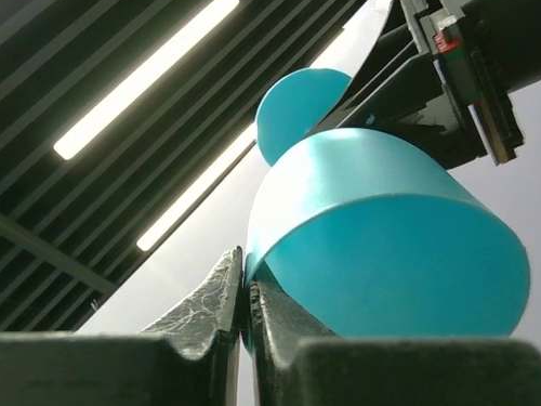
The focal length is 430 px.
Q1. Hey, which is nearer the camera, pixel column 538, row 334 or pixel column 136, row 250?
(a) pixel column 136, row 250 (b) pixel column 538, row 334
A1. (b)

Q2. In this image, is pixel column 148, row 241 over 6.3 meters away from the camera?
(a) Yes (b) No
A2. (b)

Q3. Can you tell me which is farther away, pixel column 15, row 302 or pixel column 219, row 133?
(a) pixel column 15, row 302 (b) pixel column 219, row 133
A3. (b)

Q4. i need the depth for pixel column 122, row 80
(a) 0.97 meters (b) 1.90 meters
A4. (b)

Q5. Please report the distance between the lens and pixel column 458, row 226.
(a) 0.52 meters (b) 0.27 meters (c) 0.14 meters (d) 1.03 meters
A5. (c)

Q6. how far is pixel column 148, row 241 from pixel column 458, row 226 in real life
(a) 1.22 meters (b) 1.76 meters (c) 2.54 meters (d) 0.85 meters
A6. (c)

